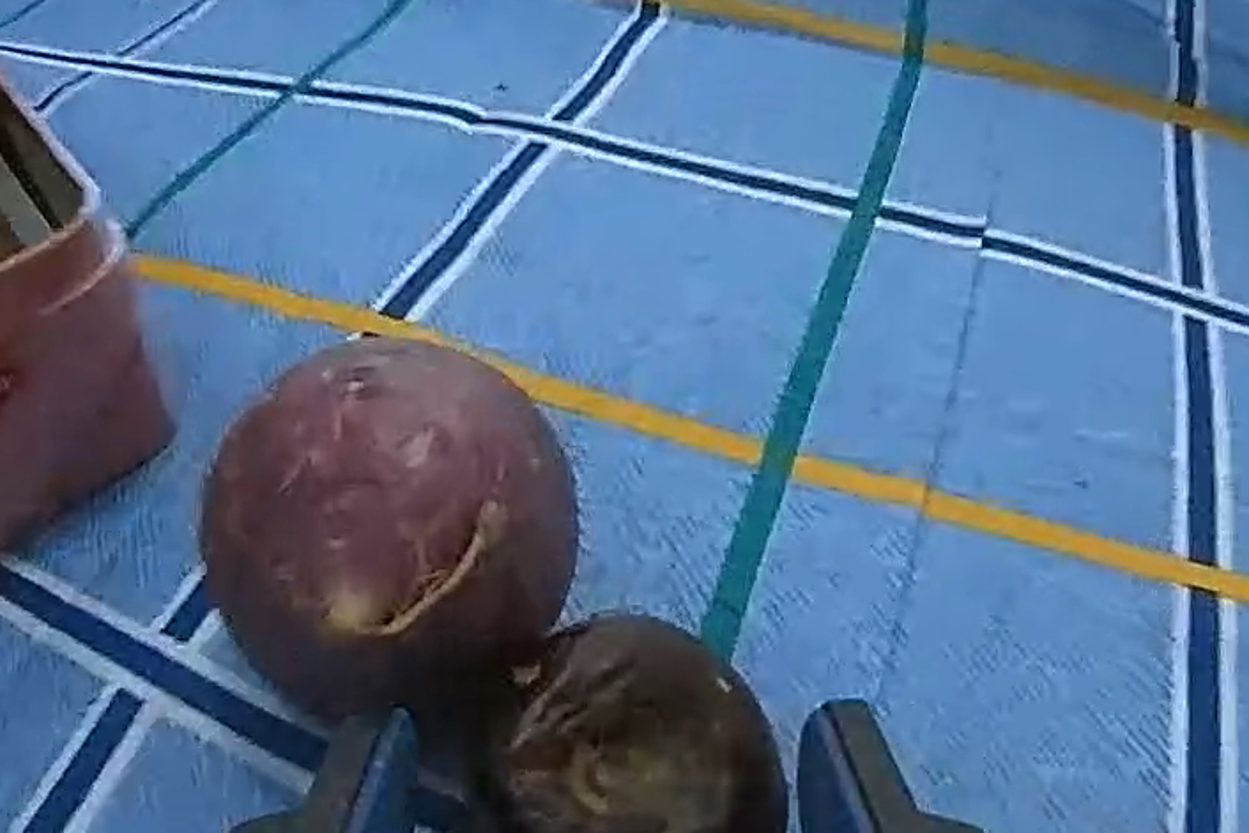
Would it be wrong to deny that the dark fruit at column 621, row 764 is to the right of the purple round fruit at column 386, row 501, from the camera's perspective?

Yes

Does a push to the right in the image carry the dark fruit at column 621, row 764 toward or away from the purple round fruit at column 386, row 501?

Away from

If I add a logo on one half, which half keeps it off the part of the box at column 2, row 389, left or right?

Right

